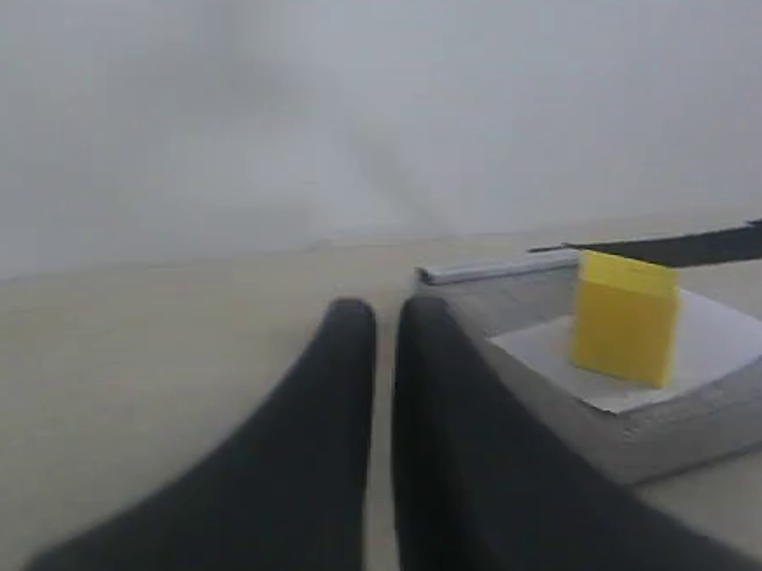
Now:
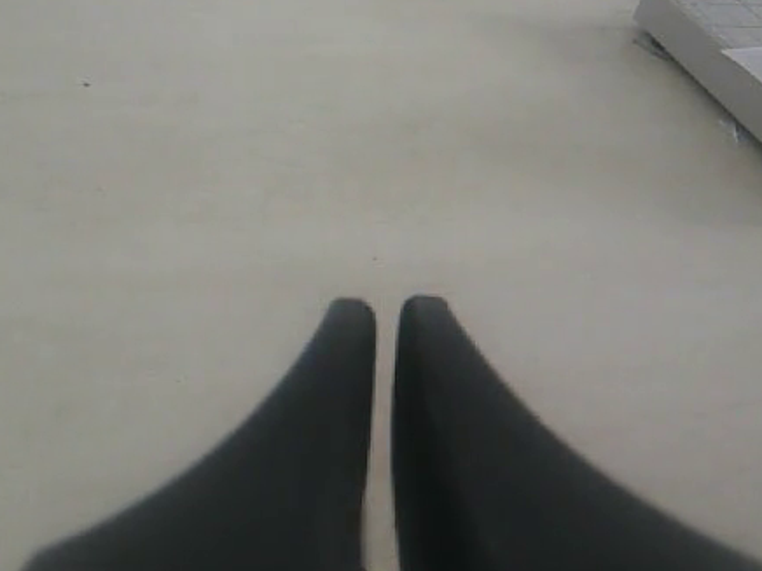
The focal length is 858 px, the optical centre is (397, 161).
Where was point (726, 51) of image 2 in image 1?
[490, 338]
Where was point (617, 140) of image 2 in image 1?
hidden
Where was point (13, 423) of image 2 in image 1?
out of view
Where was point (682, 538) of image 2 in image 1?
on the gripper
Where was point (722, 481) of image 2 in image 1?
out of view
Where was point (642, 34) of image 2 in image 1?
hidden
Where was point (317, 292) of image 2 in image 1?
out of view
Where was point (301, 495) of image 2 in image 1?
on the gripper
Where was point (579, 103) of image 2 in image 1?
hidden
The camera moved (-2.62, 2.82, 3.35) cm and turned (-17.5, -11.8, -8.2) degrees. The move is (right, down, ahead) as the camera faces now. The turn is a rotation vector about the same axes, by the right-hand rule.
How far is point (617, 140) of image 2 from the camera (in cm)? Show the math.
In image 1: hidden, so can't triangulate
Estimated depth ~ 50.1 cm
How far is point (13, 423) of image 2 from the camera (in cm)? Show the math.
In image 1: out of view, so can't triangulate
Estimated depth ~ 29.2 cm
